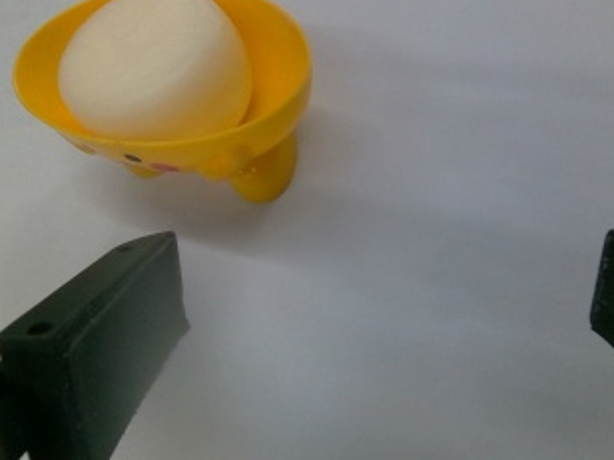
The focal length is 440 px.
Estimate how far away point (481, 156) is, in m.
0.175
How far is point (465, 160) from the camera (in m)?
0.176
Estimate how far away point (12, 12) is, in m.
0.284
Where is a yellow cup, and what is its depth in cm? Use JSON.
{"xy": [246, 156], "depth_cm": 15.0}
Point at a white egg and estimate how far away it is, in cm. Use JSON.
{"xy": [154, 66], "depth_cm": 14.3}
